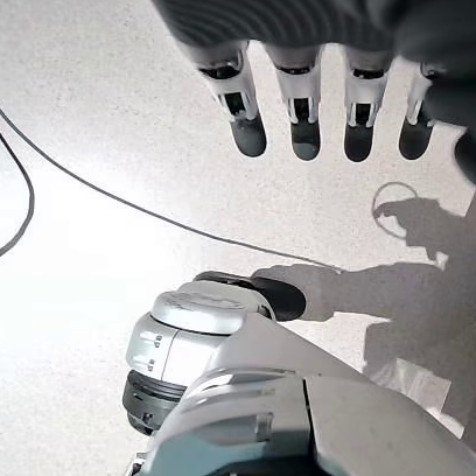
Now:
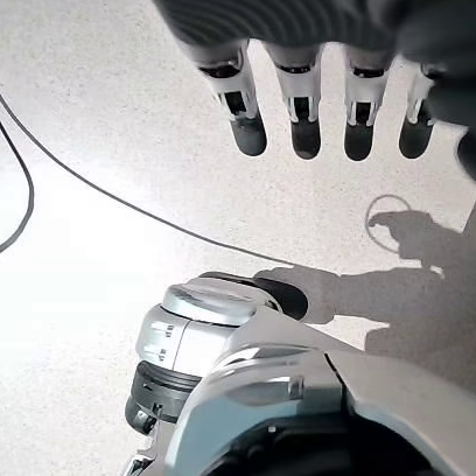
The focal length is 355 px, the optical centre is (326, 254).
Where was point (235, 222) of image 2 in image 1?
[230, 221]
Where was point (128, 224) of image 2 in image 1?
[124, 227]
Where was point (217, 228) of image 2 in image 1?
[213, 228]
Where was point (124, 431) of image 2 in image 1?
[127, 432]
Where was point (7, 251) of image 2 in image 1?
[7, 254]
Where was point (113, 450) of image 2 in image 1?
[117, 451]
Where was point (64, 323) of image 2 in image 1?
[64, 327]
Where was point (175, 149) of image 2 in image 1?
[168, 150]
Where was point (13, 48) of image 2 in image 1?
[2, 53]
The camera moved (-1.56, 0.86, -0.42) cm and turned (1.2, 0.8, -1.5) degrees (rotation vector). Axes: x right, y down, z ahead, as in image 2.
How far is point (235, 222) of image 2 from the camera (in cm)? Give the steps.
In image 1: (230, 221)
Lens distortion: small
Without the rotation = (230, 221) rotated by (-1.2, -0.8, 1.5) degrees = (226, 226)
Shift in x = 226 − 235 = -9 px, too small to triangulate
Depth by eye ≈ 64.4 cm
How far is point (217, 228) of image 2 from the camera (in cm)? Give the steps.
In image 1: (213, 228)
Lens distortion: small
Without the rotation = (213, 228) rotated by (-1.2, -0.8, 1.5) degrees = (208, 232)
Shift in x = 208 − 217 = -9 px, too small to triangulate
Depth by eye ≈ 63.9 cm
